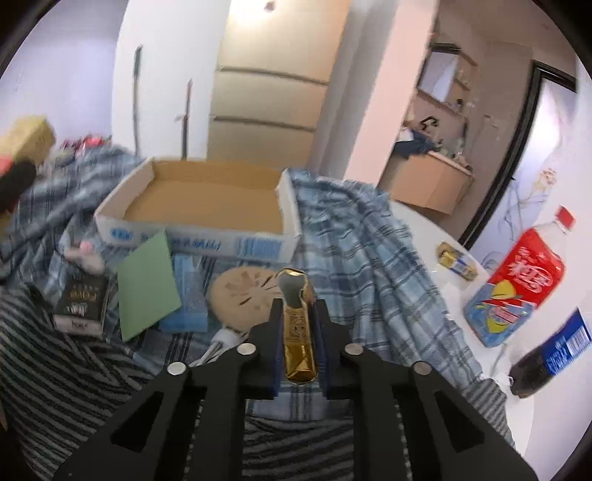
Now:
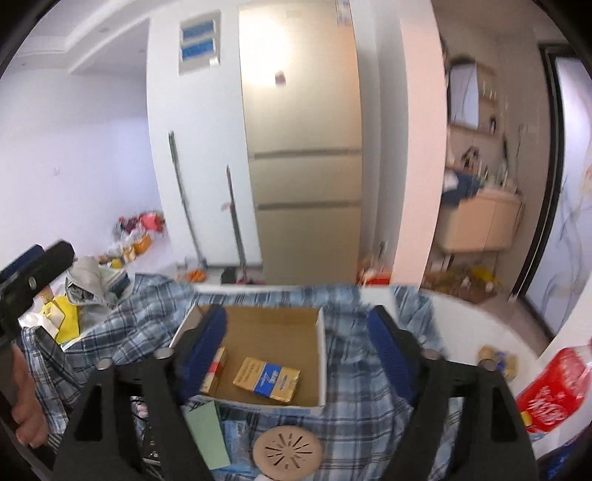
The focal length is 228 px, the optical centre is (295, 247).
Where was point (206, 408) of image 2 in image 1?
[154, 241]
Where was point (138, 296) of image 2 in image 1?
[87, 160]
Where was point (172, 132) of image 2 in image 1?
[141, 46]
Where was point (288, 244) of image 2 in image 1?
[236, 159]
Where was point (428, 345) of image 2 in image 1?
[391, 218]
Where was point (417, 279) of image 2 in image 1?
hidden
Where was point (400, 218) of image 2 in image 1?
[350, 156]
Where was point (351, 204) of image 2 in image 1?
[306, 130]
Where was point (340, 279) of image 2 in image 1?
hidden
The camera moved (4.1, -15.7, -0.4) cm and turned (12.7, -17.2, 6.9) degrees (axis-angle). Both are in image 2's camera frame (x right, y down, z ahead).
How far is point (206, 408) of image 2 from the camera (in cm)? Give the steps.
In image 1: (154, 241)
Lens distortion: too large to triangulate
Depth ≈ 22.7 cm
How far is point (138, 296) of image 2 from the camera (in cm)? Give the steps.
In image 1: (87, 160)
Lens distortion: too large to triangulate
Depth ≈ 41.7 cm
